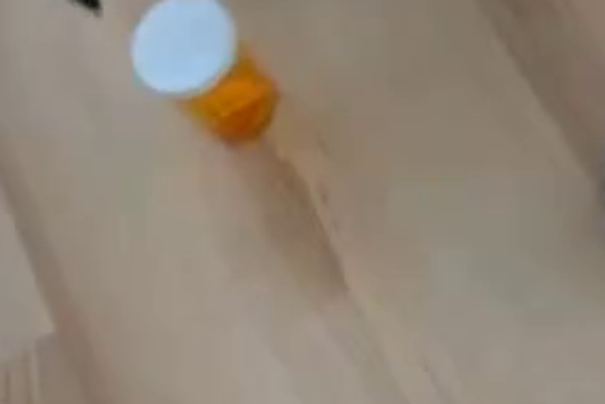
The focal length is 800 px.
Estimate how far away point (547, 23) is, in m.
0.350
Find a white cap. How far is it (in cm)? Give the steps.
Location: (188, 35)
Endpoints: (145, 84), (222, 7)
Apparent span = √((222 − 145)² + (84 − 7)²) = 109 px
Real span ≈ 4.4 cm
Distance = focal length × real span ÷ apparent span = 800 × 4.4 ÷ 109 = 32.3 cm
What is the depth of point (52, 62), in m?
0.426
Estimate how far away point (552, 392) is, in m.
0.325
